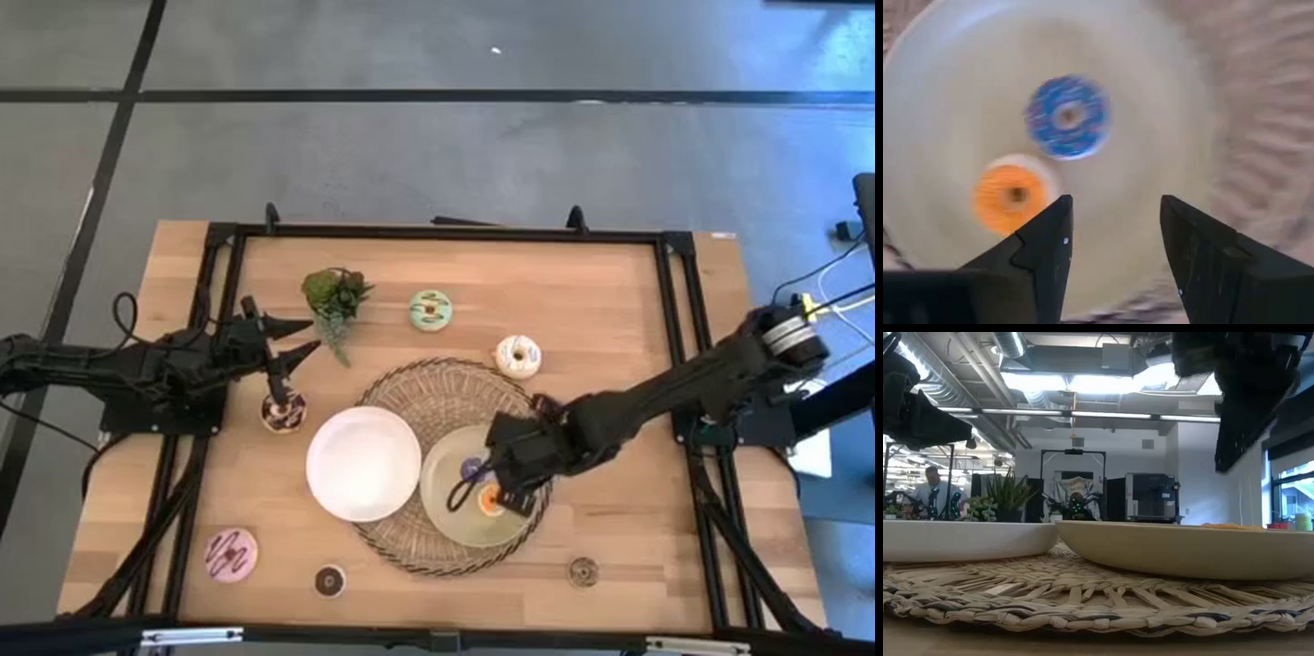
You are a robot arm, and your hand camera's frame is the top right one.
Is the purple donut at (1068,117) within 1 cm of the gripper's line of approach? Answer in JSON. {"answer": false}
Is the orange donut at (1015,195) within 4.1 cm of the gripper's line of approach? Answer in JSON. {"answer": false}
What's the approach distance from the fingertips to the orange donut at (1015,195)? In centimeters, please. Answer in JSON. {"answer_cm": 6.0}
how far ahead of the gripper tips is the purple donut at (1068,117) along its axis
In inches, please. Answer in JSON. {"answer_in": 2.9}
